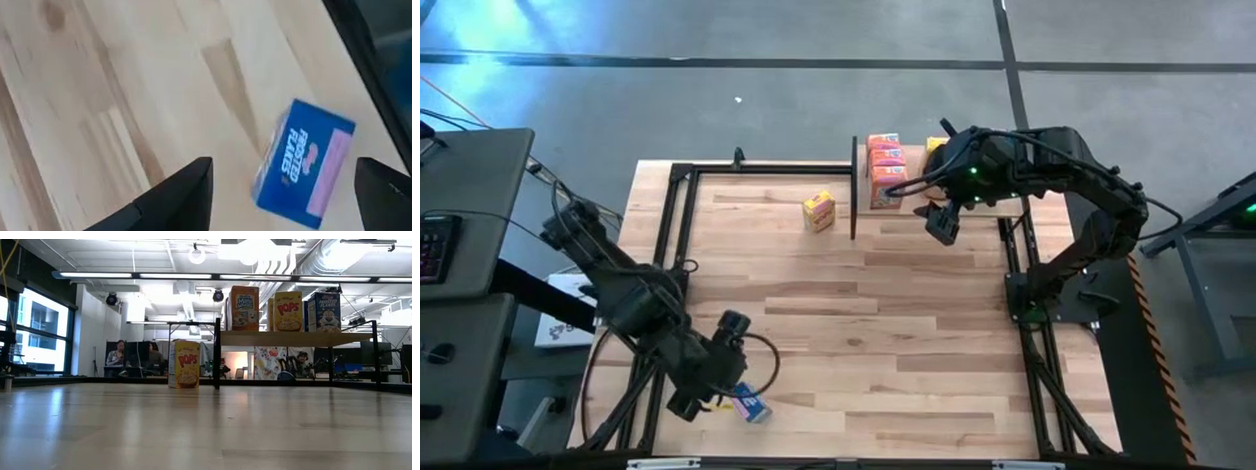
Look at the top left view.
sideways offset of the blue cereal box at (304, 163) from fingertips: right: 20 millimeters
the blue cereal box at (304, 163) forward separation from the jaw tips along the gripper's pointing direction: 106 millimeters
